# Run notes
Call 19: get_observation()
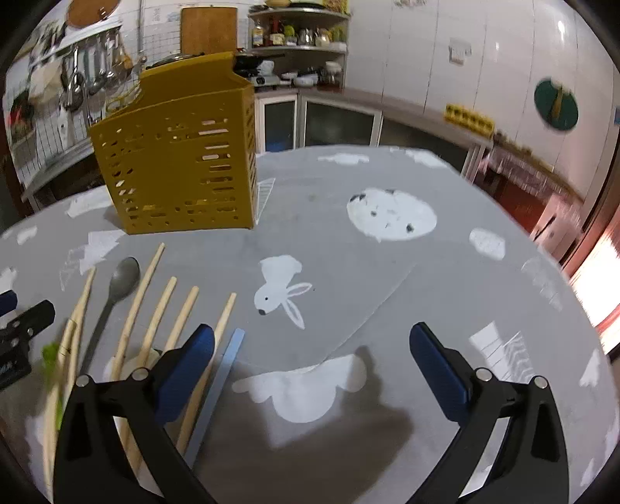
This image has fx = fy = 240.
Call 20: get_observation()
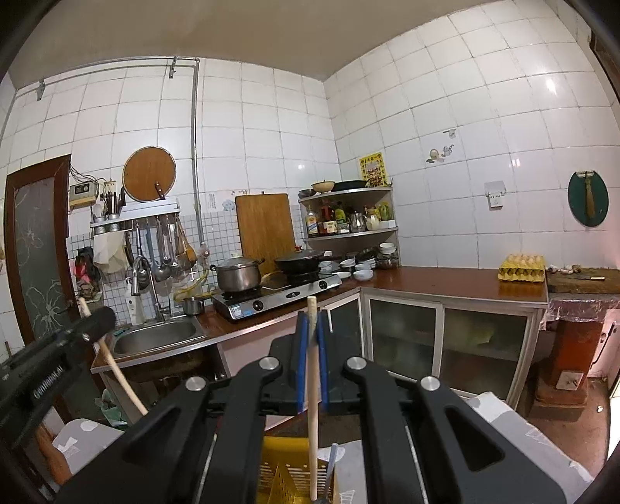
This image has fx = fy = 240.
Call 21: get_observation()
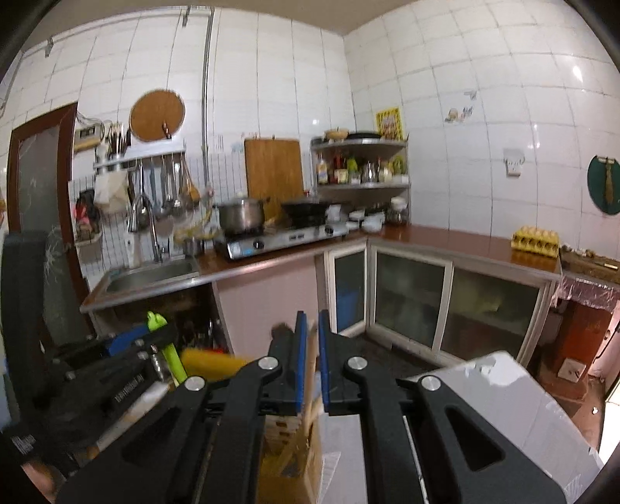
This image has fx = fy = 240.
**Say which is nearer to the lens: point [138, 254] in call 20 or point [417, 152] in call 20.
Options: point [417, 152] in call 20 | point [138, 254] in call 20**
point [138, 254] in call 20

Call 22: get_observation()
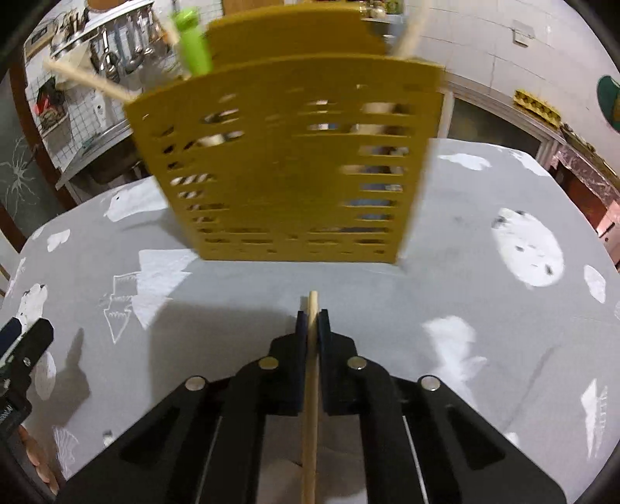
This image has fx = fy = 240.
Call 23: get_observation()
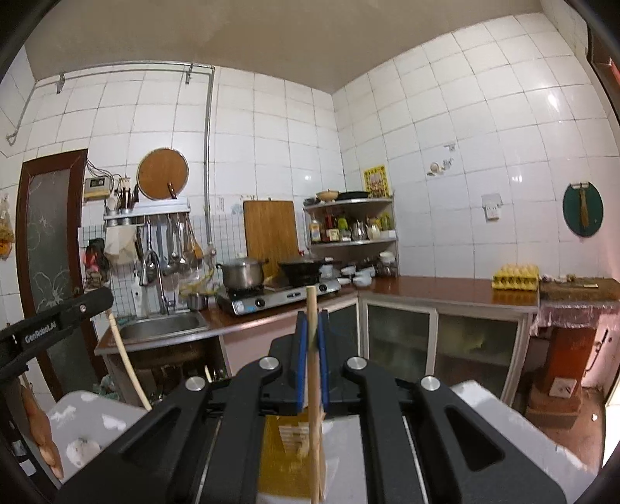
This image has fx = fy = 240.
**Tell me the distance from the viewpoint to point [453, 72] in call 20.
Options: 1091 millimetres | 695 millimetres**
1091 millimetres

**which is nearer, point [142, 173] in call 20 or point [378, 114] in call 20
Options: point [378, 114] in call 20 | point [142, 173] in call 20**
point [142, 173] in call 20

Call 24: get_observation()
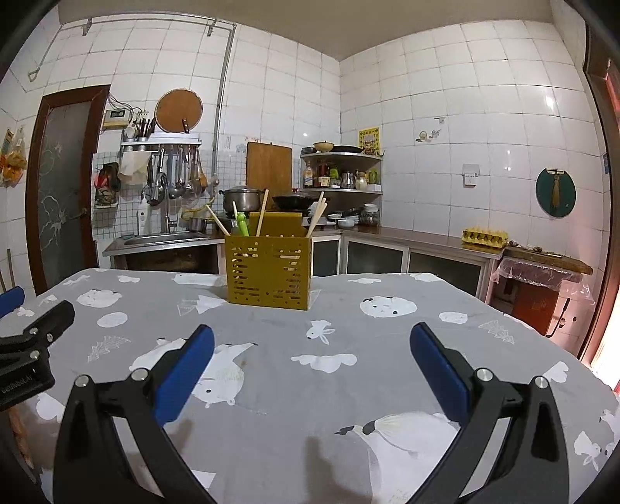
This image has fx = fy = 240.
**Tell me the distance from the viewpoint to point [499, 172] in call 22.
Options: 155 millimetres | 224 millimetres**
224 millimetres

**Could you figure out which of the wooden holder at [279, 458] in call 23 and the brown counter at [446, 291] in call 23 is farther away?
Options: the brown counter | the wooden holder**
the brown counter

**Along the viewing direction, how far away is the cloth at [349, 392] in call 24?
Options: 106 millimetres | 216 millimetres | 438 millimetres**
216 millimetres

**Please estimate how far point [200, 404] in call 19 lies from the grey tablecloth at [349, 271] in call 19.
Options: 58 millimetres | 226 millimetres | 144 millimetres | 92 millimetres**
144 millimetres

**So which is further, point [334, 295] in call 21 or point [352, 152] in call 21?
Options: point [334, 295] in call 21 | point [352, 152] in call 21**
point [352, 152] in call 21

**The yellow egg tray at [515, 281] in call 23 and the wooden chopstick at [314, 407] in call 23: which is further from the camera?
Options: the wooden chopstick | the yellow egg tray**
the yellow egg tray

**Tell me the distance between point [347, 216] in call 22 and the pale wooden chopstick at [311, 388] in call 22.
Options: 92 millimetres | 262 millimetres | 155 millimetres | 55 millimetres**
92 millimetres

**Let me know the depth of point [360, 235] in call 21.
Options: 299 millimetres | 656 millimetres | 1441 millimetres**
1441 millimetres

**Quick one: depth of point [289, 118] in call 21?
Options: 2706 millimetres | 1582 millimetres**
1582 millimetres

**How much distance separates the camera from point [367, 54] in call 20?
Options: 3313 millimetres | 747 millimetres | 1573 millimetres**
1573 millimetres

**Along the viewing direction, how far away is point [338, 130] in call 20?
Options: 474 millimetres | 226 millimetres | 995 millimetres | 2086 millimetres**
2086 millimetres

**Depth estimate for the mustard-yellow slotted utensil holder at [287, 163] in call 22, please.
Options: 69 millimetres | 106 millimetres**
106 millimetres

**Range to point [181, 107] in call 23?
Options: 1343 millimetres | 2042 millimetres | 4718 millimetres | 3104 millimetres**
1343 millimetres

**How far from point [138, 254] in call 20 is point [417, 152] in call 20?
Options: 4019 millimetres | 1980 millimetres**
1980 millimetres

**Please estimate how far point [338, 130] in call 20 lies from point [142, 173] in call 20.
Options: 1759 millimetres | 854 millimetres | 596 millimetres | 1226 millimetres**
1759 millimetres

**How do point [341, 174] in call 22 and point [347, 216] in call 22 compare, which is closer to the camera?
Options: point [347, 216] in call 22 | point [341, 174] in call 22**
point [341, 174] in call 22

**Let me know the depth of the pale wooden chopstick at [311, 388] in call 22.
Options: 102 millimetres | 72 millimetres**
102 millimetres

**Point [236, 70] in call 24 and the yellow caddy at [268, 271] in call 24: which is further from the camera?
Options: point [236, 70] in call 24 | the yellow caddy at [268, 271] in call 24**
point [236, 70] in call 24

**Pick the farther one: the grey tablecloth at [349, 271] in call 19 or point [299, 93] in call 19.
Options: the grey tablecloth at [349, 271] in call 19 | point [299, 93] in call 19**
point [299, 93] in call 19

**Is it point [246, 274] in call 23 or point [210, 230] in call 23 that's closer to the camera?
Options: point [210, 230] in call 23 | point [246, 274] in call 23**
point [246, 274] in call 23

